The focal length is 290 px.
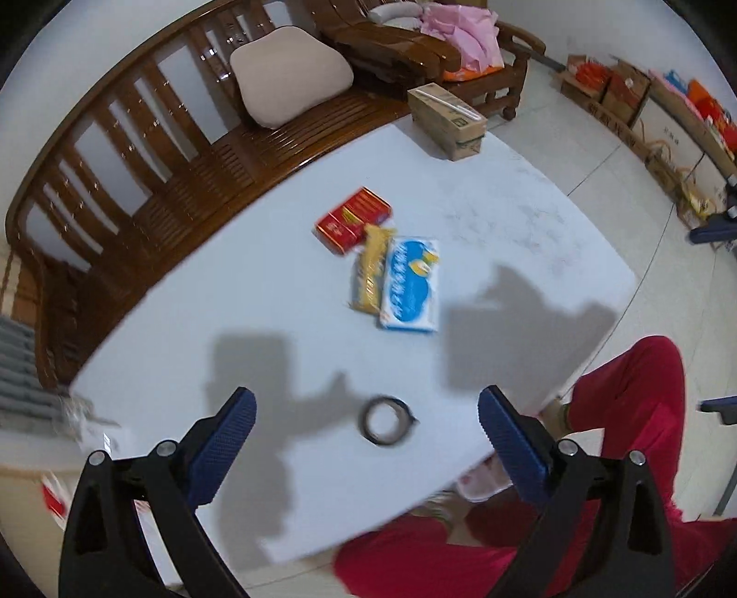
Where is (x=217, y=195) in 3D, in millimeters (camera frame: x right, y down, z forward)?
(-486, -341, 784)

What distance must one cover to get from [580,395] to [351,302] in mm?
589

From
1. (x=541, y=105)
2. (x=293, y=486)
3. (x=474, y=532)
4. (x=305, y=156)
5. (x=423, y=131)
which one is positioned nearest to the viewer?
(x=293, y=486)

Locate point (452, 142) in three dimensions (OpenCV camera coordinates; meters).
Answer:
(0.123, -0.229, 0.357)

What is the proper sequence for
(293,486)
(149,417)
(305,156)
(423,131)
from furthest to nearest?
1. (305,156)
2. (423,131)
3. (149,417)
4. (293,486)

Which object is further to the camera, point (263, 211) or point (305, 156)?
point (305, 156)

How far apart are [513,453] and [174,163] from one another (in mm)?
1249

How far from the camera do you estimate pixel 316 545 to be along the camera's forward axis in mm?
240

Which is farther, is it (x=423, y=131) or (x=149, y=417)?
(x=423, y=131)

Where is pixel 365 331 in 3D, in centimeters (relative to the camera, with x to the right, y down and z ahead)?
(-0.4, 3.7, 32.2)

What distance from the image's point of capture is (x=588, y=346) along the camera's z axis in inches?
10.75

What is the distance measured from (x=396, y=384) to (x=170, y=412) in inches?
13.00

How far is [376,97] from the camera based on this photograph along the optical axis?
31.79 inches

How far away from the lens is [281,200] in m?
0.41

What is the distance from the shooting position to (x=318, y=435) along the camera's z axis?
0.29m

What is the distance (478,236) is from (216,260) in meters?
0.38

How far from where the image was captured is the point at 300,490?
267mm

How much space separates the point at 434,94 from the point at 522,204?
0.22 metres

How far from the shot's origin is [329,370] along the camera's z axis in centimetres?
31.2

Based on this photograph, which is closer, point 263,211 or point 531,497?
point 531,497

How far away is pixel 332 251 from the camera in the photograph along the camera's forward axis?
36.5cm

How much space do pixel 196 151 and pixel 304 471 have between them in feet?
3.90

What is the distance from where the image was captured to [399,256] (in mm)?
322
